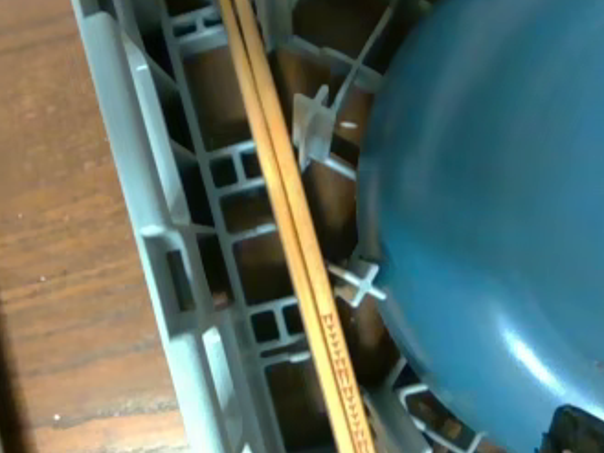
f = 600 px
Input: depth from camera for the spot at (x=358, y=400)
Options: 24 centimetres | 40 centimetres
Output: 24 centimetres
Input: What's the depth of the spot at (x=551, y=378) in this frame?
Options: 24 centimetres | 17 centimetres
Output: 17 centimetres
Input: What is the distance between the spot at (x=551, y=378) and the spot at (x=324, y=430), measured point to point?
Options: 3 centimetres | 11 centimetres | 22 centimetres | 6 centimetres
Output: 11 centimetres
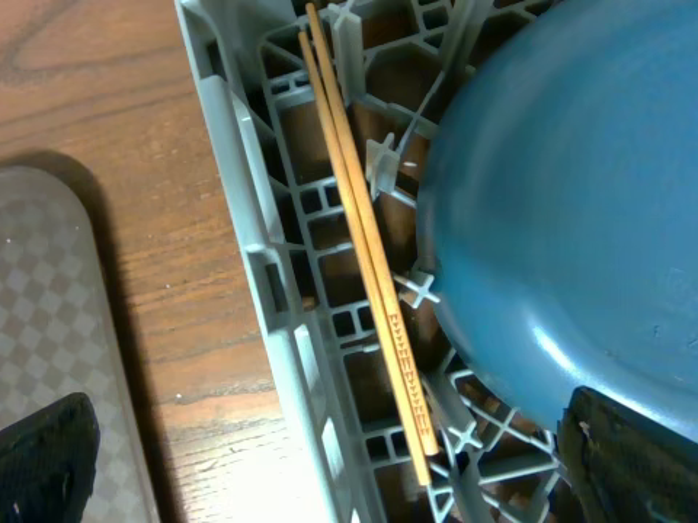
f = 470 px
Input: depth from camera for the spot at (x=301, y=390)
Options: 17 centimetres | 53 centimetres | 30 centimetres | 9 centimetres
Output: 17 centimetres
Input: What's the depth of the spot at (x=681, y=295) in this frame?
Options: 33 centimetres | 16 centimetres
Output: 16 centimetres
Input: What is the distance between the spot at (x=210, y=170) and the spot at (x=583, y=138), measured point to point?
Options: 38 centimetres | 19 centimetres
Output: 19 centimetres
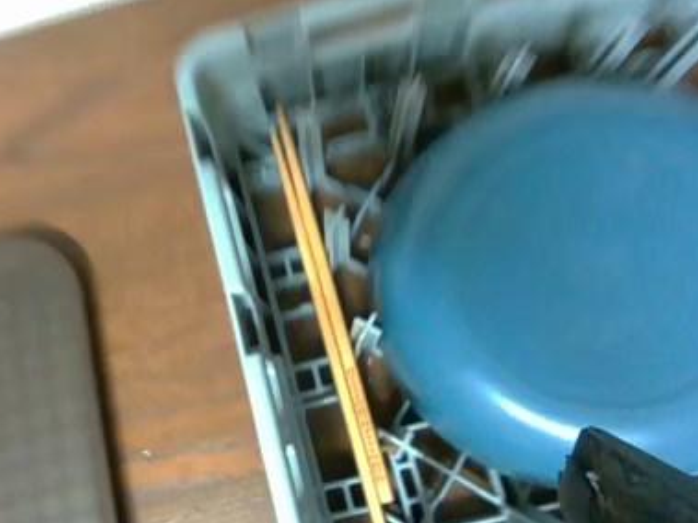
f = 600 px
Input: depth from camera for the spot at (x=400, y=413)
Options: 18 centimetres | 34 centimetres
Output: 34 centimetres
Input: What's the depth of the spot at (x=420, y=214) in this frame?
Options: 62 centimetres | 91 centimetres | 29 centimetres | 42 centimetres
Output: 29 centimetres
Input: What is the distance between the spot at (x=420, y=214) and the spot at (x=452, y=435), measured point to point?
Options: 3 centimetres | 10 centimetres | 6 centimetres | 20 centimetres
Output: 10 centimetres
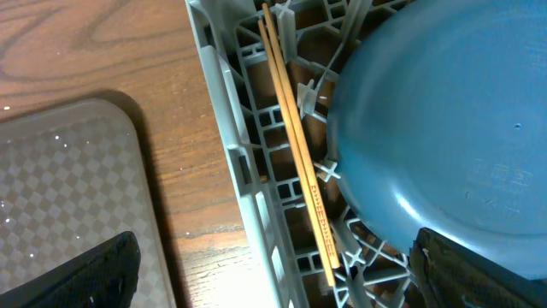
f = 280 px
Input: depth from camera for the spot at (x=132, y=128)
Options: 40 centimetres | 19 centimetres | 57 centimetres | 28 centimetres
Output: 28 centimetres
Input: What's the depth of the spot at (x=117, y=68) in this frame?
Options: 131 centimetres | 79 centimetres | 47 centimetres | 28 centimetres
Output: 28 centimetres
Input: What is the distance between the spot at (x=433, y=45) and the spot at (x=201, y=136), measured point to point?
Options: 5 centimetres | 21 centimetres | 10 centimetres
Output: 21 centimetres
